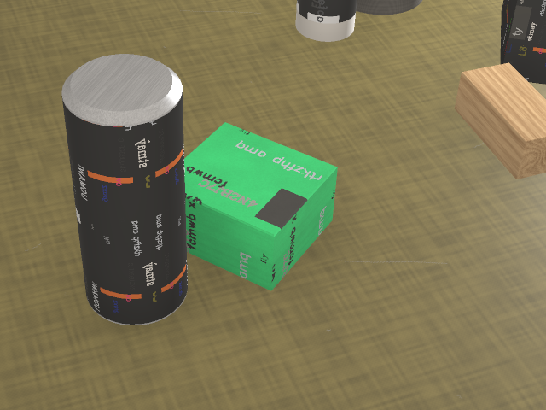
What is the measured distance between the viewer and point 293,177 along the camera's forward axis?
542mm

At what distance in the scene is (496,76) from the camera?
64.5 cm

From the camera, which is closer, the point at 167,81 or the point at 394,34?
the point at 167,81

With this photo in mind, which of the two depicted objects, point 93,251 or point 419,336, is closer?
point 93,251

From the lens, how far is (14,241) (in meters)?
0.555

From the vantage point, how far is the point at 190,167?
54.5 cm

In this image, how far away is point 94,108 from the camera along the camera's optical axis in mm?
425

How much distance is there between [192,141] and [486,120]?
0.611 ft

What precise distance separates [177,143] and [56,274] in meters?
0.130

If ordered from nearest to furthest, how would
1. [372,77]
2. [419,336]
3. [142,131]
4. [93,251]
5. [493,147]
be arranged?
[142,131], [93,251], [419,336], [493,147], [372,77]

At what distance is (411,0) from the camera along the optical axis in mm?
758

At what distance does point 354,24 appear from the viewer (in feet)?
2.411

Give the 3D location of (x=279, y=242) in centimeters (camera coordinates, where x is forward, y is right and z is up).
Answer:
(51.6, 0.3, -1.9)

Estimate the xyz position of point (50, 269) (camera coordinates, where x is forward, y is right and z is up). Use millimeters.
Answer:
(540, -120, -35)

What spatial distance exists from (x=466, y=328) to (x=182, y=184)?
16.7 cm

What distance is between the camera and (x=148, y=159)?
440mm

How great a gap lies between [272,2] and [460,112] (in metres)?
0.188

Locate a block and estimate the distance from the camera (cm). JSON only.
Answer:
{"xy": [506, 116], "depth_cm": 61.2}
